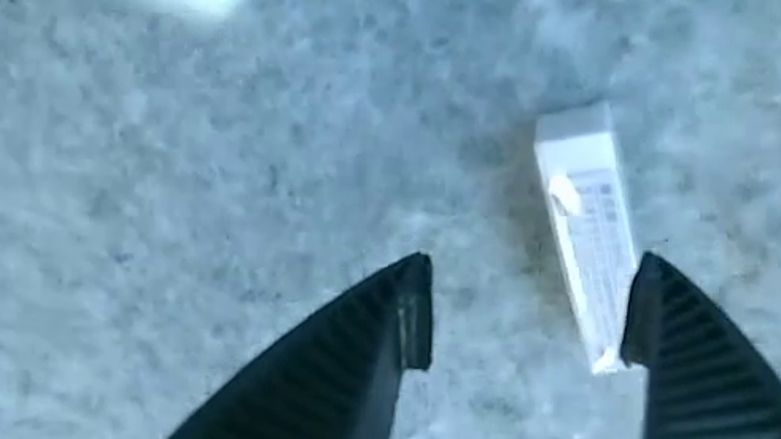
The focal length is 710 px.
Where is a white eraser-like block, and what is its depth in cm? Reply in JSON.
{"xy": [576, 143], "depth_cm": 14.1}
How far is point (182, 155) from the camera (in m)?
0.16
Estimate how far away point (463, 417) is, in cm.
19.3
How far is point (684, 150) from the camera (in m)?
0.16
